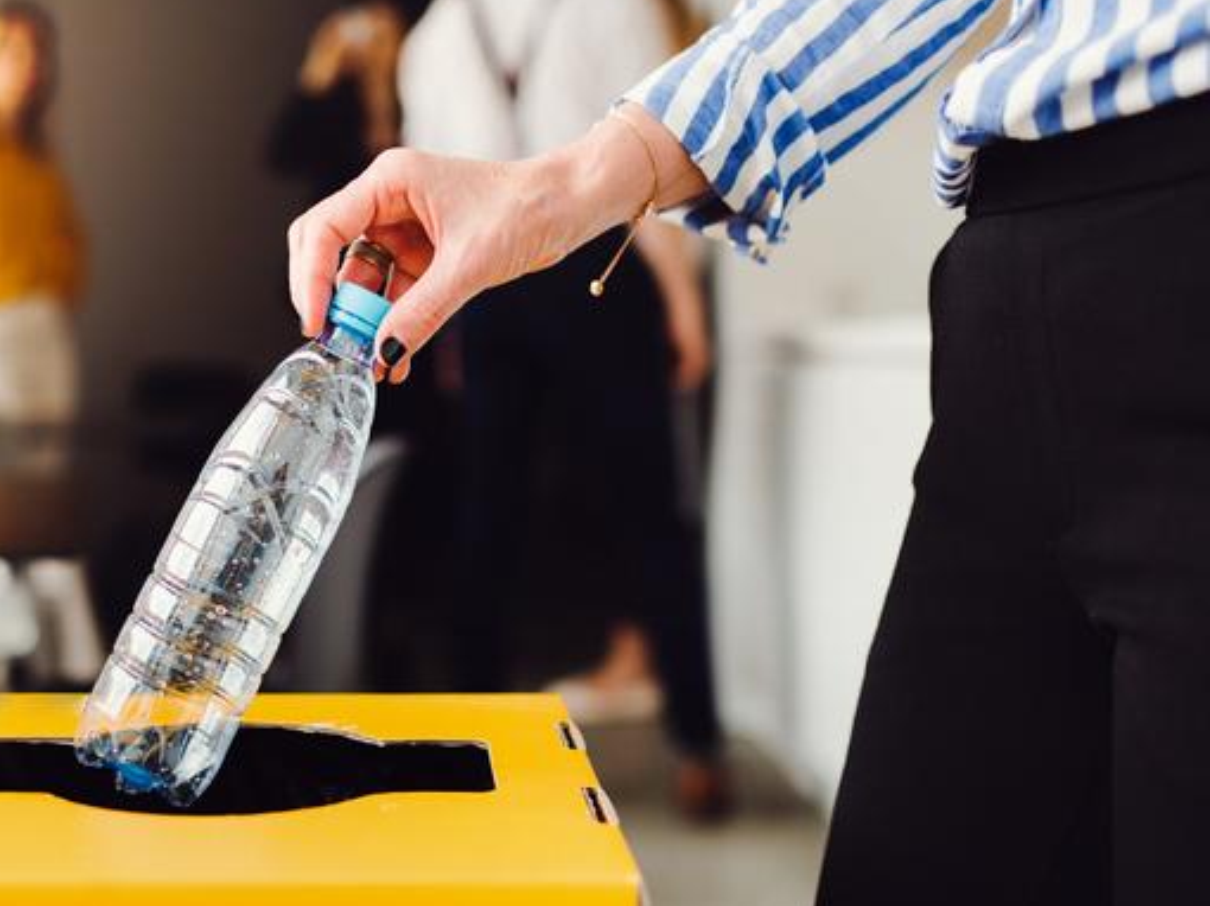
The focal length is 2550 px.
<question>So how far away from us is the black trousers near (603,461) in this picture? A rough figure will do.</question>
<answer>about 4.9m</answer>
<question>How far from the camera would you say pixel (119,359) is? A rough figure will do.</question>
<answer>about 5.2m</answer>
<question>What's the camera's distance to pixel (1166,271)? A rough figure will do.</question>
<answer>about 2.0m</answer>
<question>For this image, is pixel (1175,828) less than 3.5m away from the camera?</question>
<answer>yep</answer>
